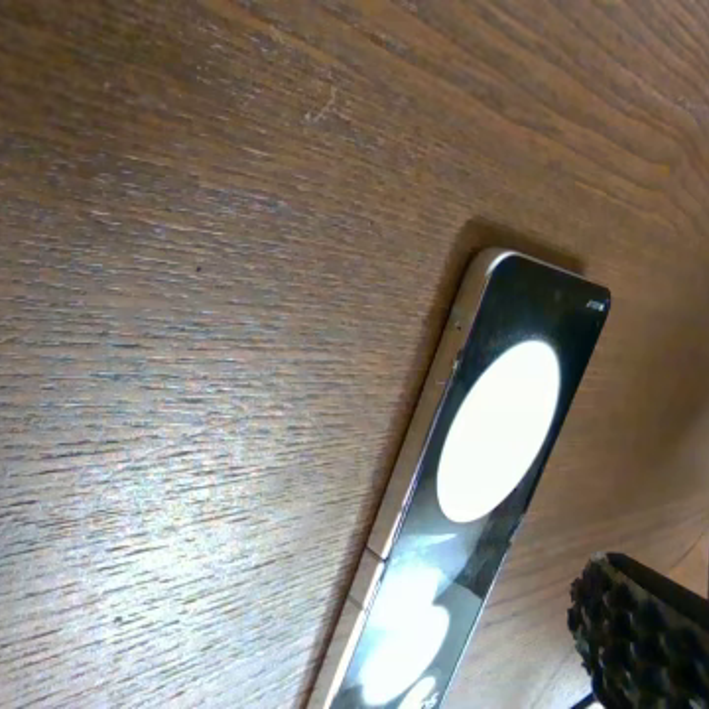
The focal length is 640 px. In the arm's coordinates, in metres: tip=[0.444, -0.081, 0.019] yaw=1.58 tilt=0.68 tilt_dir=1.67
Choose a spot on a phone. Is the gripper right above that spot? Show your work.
Phone: pixel (524, 323)
Going straight down, the gripper lands at: (176, 483)
Gap right in the picture ≈ 0.097 m
Gap up in the picture ≈ 0.013 m
Picture right, in the arm's axes = (cos(yaw), sin(yaw)) = (cos(1.58), sin(1.58)) = (-0.009, 1.000)
Picture up, in the arm's axes = (-sin(yaw), cos(yaw)) = (-1.000, -0.009)
Move = gap right * picture right + gap up * picture up = 0.097 * (-0.009, 1.000) + 0.013 * (-1.000, -0.009) = (-0.014, 0.097) m
Target = tip + move = (0.444, -0.081) + (-0.014, 0.097) = (0.430, 0.016) m
Distance to move = sqrt((-0.014)^2 + 0.097^2) = 0.098 m
Lined up (within 0.02 m)? 0.098 >= 0.02, so no
